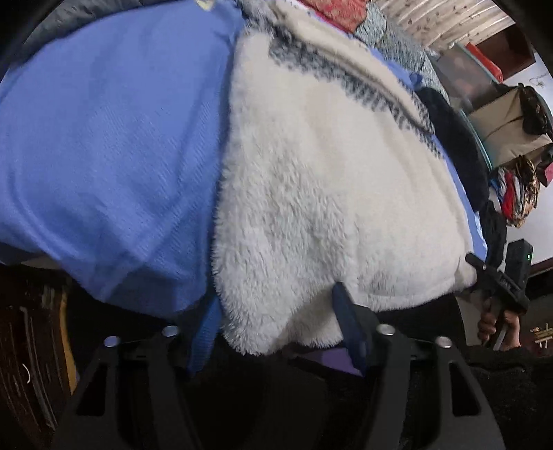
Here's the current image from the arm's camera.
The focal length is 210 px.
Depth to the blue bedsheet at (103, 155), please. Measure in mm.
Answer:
70
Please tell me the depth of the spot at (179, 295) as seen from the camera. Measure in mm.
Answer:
87
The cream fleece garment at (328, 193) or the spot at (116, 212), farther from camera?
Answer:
cream fleece garment at (328, 193)
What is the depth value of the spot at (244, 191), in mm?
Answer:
89
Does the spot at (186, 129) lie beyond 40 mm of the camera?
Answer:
Yes
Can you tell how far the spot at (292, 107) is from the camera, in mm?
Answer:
115
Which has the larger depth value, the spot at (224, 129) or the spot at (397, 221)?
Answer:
spot at (397, 221)
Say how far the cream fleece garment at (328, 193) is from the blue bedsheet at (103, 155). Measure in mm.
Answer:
115
